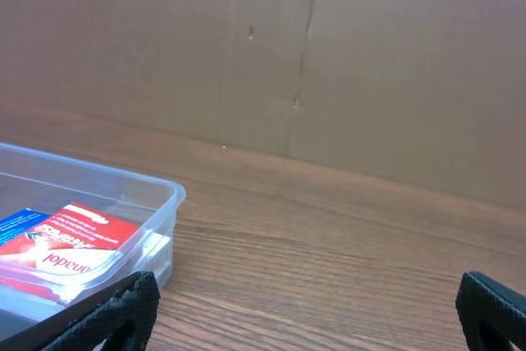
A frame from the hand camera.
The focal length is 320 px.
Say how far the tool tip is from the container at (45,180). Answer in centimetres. 34.9
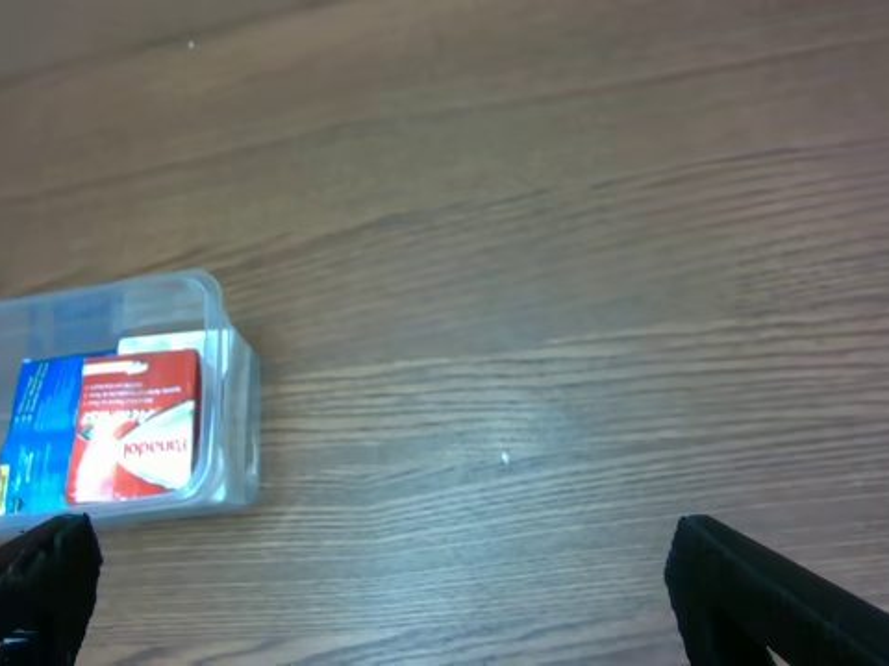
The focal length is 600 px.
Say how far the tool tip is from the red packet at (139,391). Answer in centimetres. 29.4
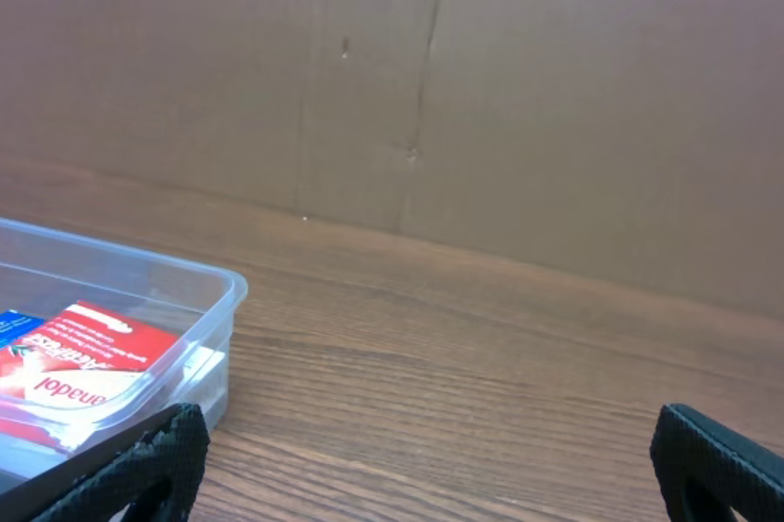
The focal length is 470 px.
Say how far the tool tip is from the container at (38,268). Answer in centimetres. 34.9
